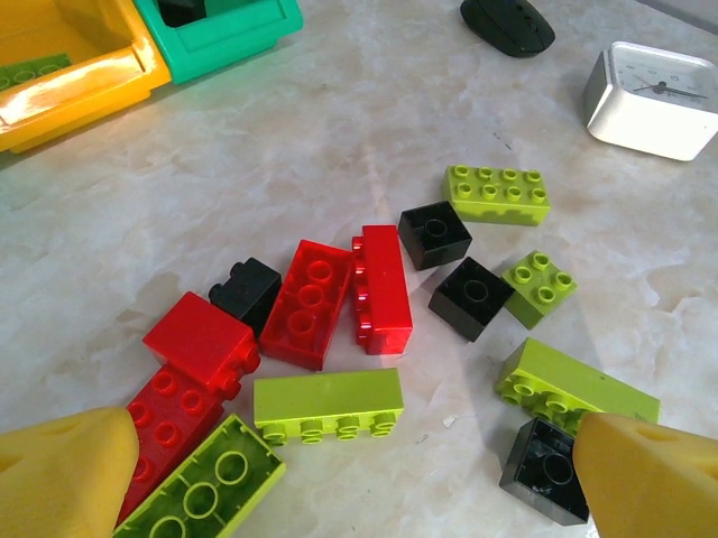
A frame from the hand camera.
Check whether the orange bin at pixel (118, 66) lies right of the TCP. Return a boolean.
false

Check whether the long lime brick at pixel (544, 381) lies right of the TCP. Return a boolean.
true

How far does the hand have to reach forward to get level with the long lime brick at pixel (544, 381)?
3.5 inches

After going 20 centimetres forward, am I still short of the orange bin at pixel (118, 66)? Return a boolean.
true

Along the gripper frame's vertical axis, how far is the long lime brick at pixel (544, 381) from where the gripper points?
2.4 inches down

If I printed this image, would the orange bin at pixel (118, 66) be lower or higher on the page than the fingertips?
higher

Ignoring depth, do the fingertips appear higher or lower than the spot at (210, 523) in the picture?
higher

